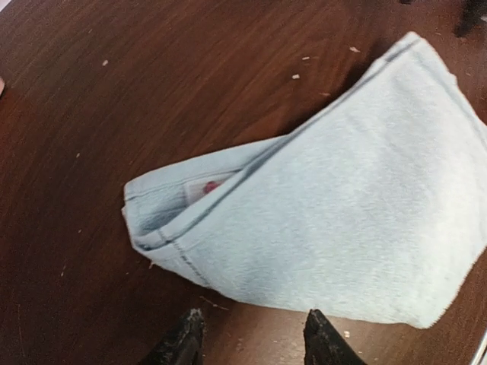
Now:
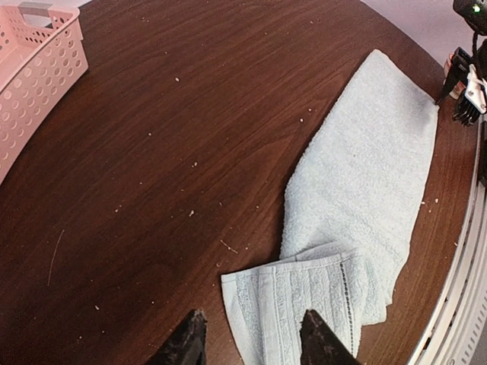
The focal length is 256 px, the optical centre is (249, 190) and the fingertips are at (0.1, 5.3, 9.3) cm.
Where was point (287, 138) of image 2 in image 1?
[277, 109]
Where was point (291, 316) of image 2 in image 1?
out of view
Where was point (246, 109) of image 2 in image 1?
[208, 77]
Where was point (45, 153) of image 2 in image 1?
out of view
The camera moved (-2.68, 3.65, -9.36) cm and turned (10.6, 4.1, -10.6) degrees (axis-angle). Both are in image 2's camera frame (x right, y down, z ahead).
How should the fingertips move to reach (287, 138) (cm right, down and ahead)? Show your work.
In image 1: (277, 109)
Lens distortion: small
With the camera's turn undone = (277, 109) rotated by (-10.6, -4.1, 10.6) degrees = (267, 163)
Disparity in y = 163 - 138 = 25 px
Pixels from centre = 163 - 190 = -27 px
Depth = (focal length * move down - pixels from centre * move ahead) / disparity = (256 * 3.65 - (-27) * (-9.36)) / 25 = (934.4 - 252.72) / 25 = 681.68 / 25 = 27.3 cm
Right of the camera: about 4.1 cm
Down from the camera: about -5.7 cm
Offset = (right, down, depth) - fingertips = (4.1, -5.7, 27.3) - (0.1, 5.3, 9.3) = (4.0, -11.0, 18.0) cm
Between the fingers? no
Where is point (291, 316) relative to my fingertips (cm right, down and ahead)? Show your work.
In image 1: out of view, so can't triangulate
Depth by eye: about 18.3 cm
Right of the camera: about 3.2 cm
Down from the camera: about 9.9 cm
Offset = (right, down, depth) - fingertips = (3.2, 9.9, 18.3) - (0.1, 5.3, 9.3) = (3.1, 4.6, 9.0) cm
Between the fingers? no
